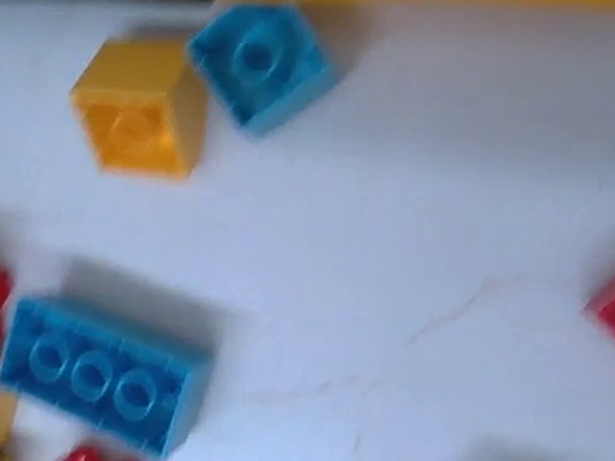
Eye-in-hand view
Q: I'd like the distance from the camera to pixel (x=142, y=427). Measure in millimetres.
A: About 207 millimetres
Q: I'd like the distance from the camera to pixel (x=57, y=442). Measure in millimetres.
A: About 233 millimetres
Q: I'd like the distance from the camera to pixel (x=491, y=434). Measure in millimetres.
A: About 203 millimetres
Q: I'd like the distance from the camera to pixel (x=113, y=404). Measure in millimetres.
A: About 210 millimetres
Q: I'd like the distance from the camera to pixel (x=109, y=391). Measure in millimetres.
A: About 207 millimetres
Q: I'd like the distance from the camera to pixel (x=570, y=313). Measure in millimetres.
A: About 198 millimetres
